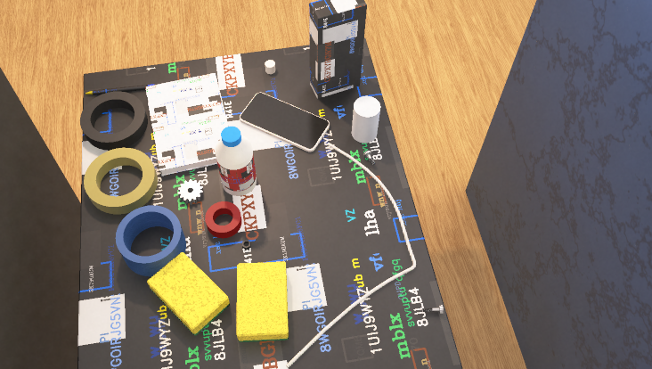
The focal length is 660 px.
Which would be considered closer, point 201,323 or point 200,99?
point 201,323

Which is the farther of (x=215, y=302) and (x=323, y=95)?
(x=323, y=95)

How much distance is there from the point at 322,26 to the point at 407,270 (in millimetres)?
405

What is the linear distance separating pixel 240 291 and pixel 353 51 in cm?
45.1

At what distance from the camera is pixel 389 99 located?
81.63 inches

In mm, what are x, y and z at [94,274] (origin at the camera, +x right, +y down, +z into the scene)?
(-355, 139, 1003)

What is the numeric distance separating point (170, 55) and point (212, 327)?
1398 millimetres

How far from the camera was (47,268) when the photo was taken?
1.283 meters

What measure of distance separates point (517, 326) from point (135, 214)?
1.052 metres

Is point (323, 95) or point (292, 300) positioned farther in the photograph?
point (323, 95)

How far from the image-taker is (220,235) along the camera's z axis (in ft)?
3.388

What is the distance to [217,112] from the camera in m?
1.150

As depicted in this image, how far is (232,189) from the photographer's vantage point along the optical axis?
3.496ft

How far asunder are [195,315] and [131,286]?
0.413ft

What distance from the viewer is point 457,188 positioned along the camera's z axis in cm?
190.3

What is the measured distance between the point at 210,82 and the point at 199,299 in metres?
0.424

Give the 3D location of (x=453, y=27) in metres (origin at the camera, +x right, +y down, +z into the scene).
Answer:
(0.434, -0.534, 2.244)

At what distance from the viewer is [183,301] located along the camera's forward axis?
37.44 inches

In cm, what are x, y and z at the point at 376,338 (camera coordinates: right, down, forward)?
(7.3, 22.3, 95.8)

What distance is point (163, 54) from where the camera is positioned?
2160mm

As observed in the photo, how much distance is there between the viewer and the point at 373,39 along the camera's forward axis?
2.208 metres
